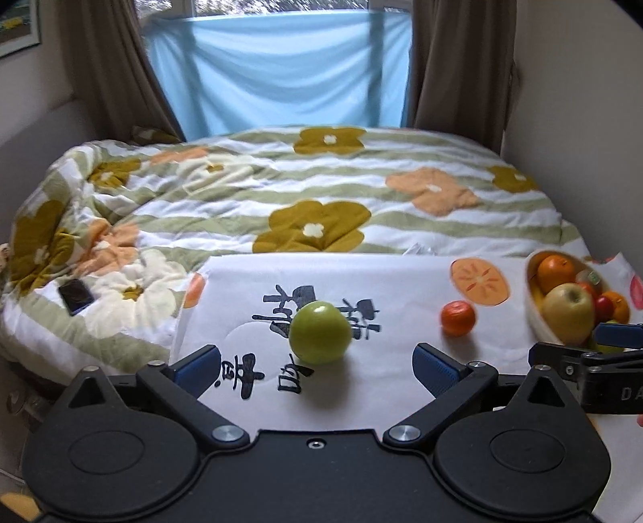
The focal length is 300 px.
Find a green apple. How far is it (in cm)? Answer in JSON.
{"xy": [320, 336], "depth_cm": 24.7}
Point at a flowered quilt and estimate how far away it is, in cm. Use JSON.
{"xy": [128, 220], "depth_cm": 78.5}
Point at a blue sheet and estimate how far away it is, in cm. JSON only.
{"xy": [322, 68], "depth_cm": 121.0}
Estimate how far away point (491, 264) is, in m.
0.358
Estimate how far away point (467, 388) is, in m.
0.079
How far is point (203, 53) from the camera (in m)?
1.092
